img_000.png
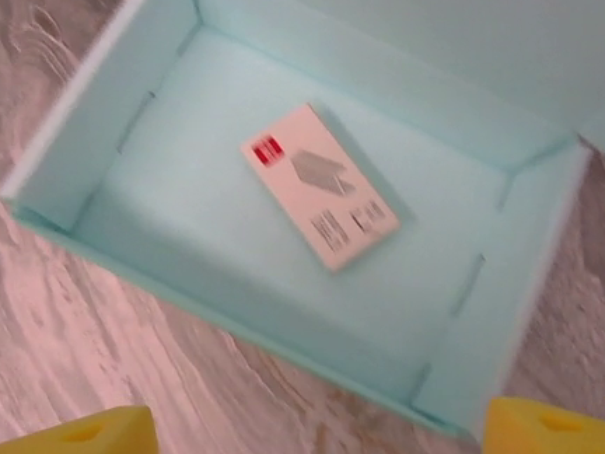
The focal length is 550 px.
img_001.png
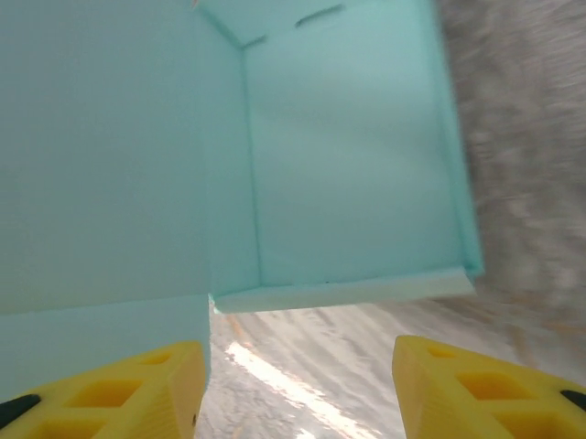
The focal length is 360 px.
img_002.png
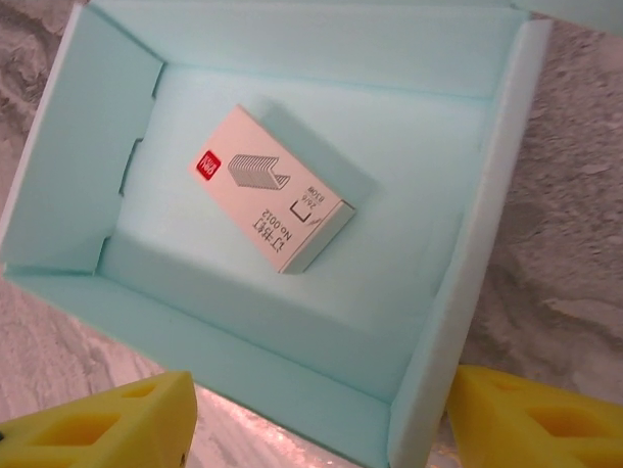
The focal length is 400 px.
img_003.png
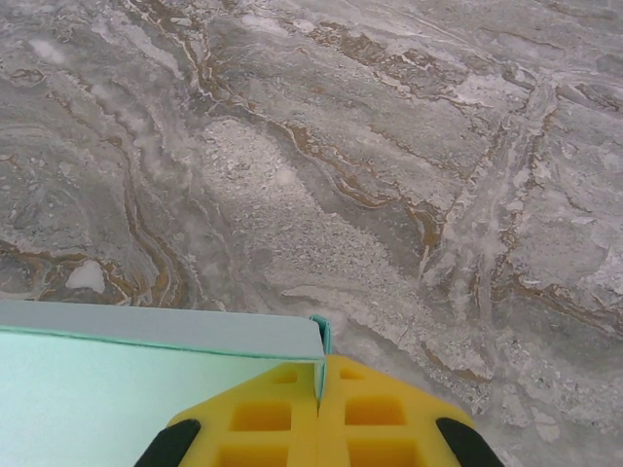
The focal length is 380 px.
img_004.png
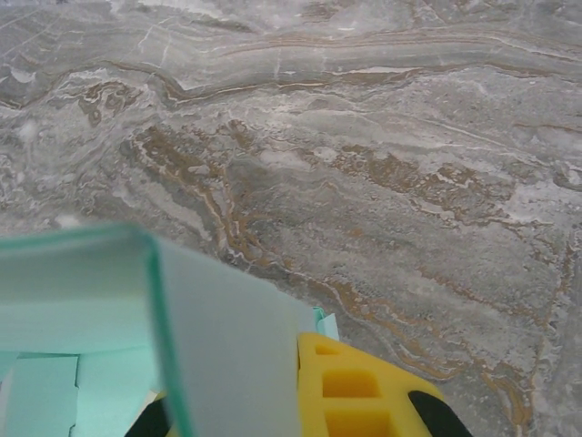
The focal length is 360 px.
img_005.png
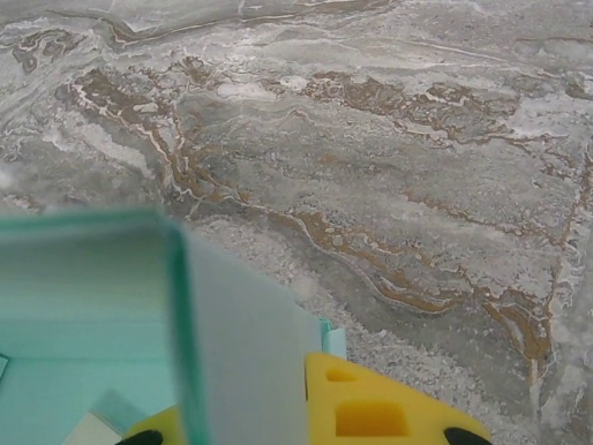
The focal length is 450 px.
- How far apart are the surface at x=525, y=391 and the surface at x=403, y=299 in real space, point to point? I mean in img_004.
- 7.6 cm
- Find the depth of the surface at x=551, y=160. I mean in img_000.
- 18.5 cm
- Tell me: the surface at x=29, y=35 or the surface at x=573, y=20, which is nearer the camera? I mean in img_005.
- The surface at x=573, y=20
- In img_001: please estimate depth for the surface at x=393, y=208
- 16.5 cm
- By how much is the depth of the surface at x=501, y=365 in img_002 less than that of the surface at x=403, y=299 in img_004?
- 10.0 cm
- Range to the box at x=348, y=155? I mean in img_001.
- 17.7 cm
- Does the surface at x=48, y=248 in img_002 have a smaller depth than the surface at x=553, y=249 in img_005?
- Yes
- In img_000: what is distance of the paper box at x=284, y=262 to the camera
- 20.3 cm
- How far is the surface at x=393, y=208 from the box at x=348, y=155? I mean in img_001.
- 3.5 cm
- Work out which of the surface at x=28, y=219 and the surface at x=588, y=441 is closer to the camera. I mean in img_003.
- The surface at x=588, y=441
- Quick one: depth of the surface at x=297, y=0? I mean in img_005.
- 32.1 cm
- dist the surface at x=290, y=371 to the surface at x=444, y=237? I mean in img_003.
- 17.1 cm
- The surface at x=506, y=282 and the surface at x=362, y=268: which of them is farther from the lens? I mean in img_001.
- The surface at x=362, y=268
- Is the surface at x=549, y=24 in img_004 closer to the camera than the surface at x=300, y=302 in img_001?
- No
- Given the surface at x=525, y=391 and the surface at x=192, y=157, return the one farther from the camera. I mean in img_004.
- The surface at x=192, y=157
